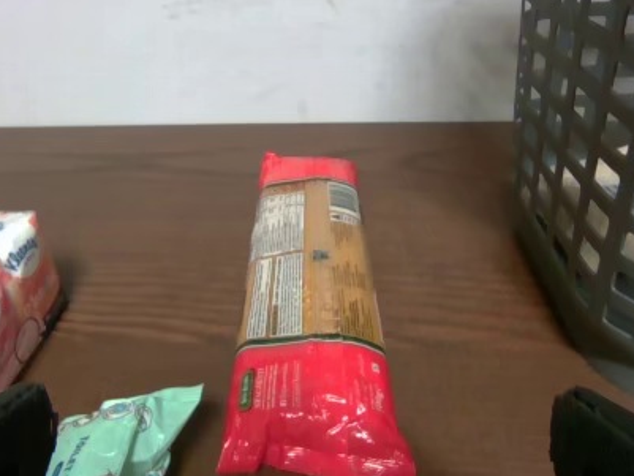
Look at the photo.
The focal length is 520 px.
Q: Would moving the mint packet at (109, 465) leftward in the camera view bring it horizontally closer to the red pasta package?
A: no
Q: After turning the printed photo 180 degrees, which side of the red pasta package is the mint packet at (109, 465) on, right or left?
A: right
